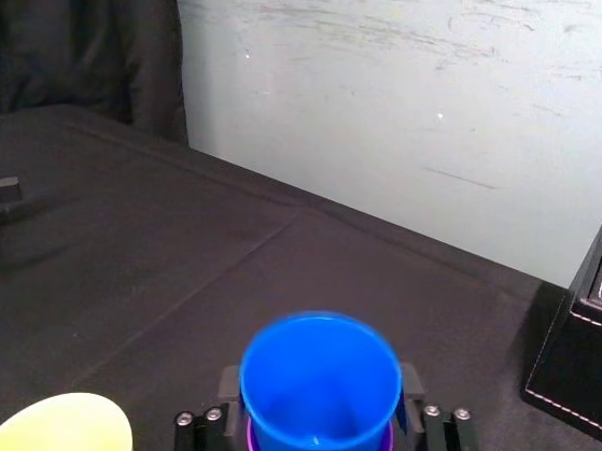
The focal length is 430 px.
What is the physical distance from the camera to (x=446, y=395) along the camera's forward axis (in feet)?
0.959

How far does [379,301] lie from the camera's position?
37.1cm

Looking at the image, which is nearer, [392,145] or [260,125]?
[392,145]

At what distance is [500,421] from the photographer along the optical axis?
10.91 inches

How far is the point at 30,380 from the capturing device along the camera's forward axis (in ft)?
0.949

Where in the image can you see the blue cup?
(319, 383)

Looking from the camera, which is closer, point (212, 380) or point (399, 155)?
point (212, 380)

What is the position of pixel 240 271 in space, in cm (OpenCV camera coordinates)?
(-5.7, 4.4, 39.9)

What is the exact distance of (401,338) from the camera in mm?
336

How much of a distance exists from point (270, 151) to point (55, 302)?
2.029ft

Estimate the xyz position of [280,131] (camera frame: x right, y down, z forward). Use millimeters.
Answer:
(-42, -191, 875)

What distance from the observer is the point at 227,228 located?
45.8 centimetres

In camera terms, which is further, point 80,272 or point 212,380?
point 80,272

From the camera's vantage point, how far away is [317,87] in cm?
77.5

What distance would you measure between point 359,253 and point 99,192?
1.073 feet

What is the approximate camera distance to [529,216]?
64.1 cm

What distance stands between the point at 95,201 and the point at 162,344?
0.832 feet

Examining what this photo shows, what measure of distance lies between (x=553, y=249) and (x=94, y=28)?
2.769 feet
